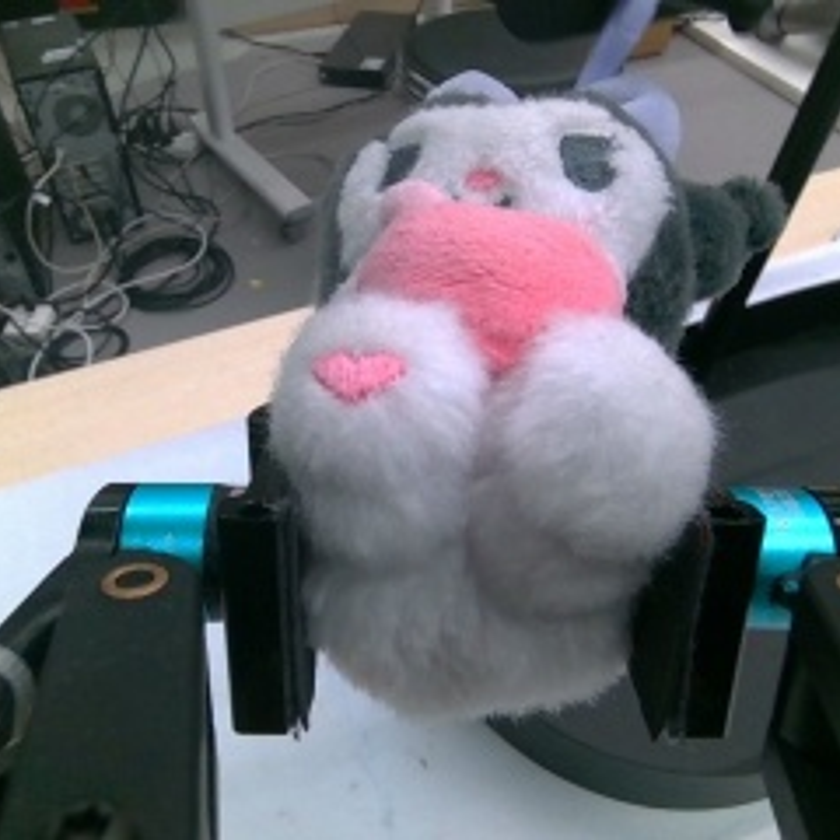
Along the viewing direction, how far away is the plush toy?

0.072m

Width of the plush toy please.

0.043m

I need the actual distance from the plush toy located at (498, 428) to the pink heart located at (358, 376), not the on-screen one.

0.014m

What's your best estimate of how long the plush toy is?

0.076m

